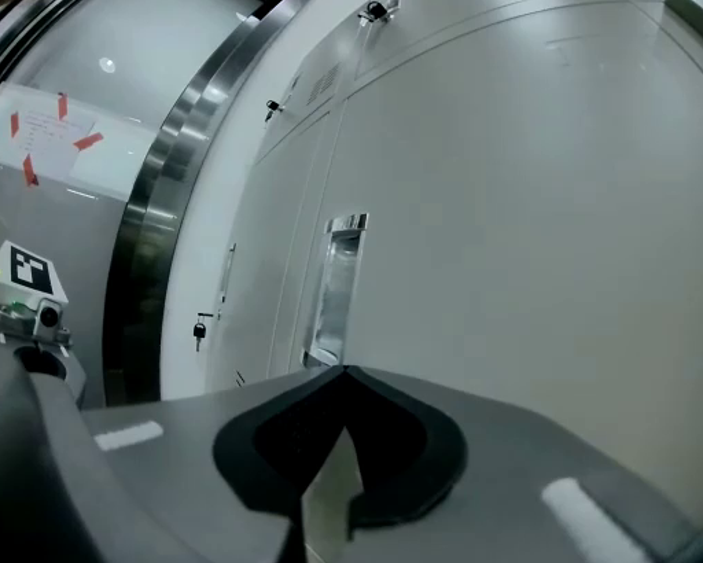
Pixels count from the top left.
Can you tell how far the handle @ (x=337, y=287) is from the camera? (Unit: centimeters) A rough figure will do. It's 14 cm away.
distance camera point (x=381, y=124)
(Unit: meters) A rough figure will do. Close to 0.13 m.
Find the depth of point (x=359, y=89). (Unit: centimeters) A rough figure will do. Looks like 16 cm.
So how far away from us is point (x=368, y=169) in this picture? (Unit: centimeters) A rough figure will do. It's about 13 cm away.
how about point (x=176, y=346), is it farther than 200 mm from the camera Yes.
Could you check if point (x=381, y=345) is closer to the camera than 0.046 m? No.
